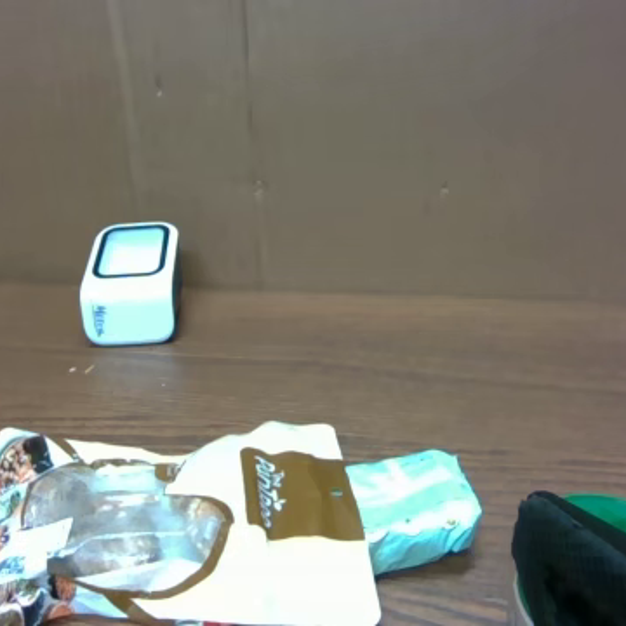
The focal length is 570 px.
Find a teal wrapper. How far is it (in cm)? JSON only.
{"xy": [412, 489], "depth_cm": 31.5}
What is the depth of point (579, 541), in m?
0.076
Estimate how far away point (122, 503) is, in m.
0.331
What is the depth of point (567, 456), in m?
0.369
